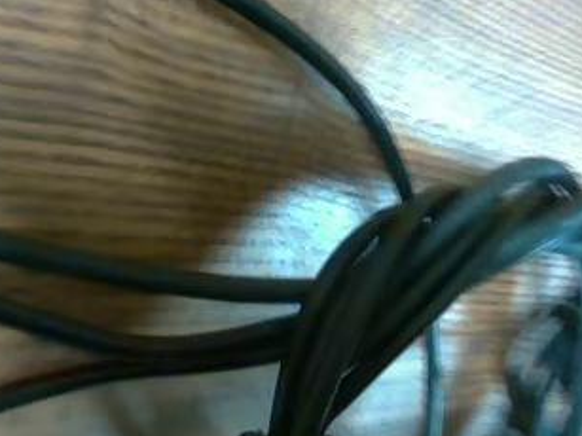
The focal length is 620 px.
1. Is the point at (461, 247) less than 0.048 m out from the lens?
nope
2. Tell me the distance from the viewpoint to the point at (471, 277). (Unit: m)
It's roughly 0.097 m from the lens.
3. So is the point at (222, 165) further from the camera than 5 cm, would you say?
yep
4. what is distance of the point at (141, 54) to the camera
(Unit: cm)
I'd estimate 9.0 cm.
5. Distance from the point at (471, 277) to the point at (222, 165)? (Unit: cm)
I get 4.4 cm.
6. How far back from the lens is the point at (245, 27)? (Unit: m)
The camera is 0.099 m from the point at (245, 27).
